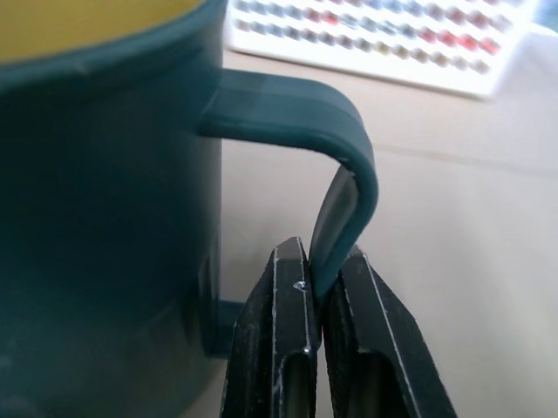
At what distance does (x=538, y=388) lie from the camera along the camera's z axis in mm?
111

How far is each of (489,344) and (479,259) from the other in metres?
0.039

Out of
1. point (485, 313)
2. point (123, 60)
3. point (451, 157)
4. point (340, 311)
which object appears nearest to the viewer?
point (123, 60)

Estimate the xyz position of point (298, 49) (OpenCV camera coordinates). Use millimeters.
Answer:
(20, -131, 280)

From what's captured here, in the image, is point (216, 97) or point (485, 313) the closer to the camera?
point (216, 97)

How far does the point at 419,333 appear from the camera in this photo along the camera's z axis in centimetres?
6.2

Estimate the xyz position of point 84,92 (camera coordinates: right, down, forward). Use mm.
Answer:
(-24, -15, 43)

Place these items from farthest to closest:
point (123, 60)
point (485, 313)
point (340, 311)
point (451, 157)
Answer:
1. point (451, 157)
2. point (485, 313)
3. point (340, 311)
4. point (123, 60)

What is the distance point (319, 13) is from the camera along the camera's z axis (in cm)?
25.9

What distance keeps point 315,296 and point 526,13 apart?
0.853 ft

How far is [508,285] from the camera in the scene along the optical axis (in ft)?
0.453

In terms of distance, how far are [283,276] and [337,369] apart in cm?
2.1

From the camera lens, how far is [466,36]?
0.241 metres

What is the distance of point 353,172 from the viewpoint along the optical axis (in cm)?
5.9

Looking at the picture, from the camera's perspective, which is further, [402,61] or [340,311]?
[402,61]

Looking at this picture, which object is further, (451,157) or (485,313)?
(451,157)

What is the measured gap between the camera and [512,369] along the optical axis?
0.375 ft

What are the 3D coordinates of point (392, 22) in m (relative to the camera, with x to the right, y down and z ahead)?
(0.086, -0.136, 0.249)

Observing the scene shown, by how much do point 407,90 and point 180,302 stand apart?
257 mm

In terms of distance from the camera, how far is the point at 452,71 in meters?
0.258

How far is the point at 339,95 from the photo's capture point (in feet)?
0.232

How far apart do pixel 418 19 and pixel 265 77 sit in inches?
9.10

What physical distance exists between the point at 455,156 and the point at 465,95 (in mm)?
92
